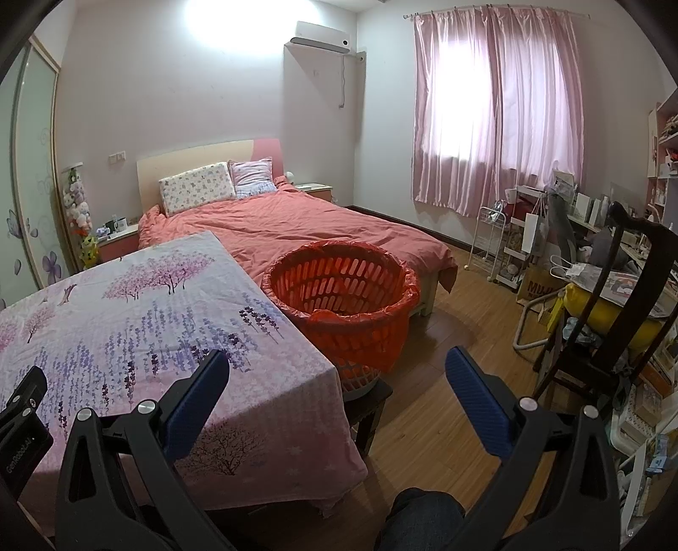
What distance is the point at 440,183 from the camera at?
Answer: Estimated at 2.38 m.
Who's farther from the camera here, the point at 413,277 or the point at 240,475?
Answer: the point at 413,277
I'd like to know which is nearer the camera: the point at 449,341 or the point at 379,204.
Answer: That would be the point at 449,341.
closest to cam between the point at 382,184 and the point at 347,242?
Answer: Going with the point at 347,242.
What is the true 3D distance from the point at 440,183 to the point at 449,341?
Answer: Estimated: 1.73 m.
